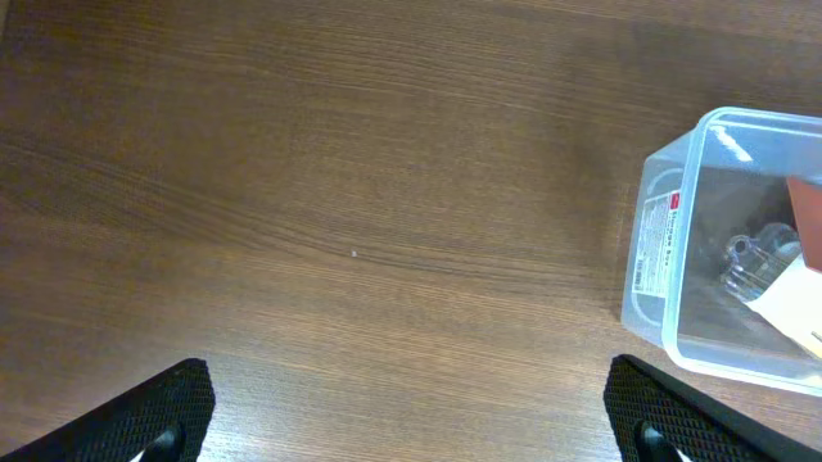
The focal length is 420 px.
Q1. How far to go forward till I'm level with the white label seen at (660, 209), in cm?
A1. 22.8 centimeters.

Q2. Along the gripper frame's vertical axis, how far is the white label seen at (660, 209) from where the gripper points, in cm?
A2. 5.4 centimeters down.

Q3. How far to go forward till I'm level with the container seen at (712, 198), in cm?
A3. 28.6 centimeters.

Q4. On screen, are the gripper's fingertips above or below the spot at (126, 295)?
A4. Below.

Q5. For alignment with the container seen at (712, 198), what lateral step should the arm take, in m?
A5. 0.276 meters to the right.

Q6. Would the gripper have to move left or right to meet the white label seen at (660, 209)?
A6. Right.

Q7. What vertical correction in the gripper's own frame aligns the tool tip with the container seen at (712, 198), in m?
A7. 0.067 meters down.

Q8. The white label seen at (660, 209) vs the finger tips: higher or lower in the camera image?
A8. Higher.

